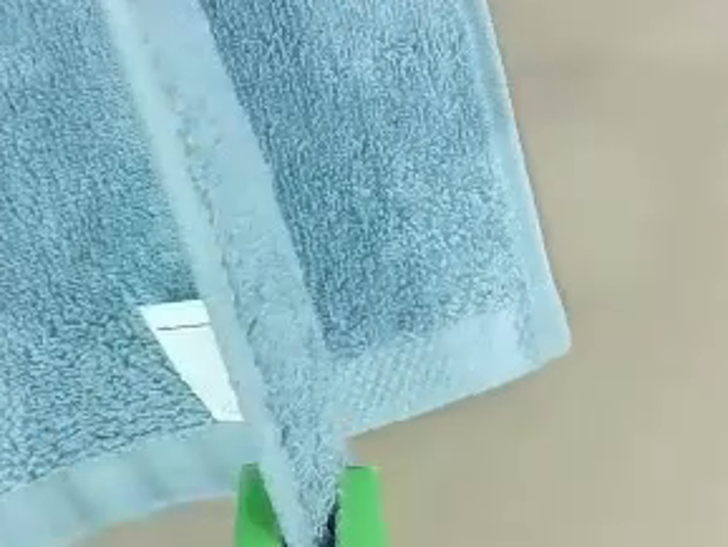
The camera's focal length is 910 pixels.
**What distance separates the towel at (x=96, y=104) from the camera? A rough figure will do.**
0.18 metres

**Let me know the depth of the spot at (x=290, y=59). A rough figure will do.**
0.19 metres

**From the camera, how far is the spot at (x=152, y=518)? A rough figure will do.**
0.21 metres

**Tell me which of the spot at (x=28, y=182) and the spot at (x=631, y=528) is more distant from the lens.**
the spot at (x=631, y=528)

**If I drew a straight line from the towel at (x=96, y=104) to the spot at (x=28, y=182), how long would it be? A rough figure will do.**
0.02 metres

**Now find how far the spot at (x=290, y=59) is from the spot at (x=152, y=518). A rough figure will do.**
0.11 metres

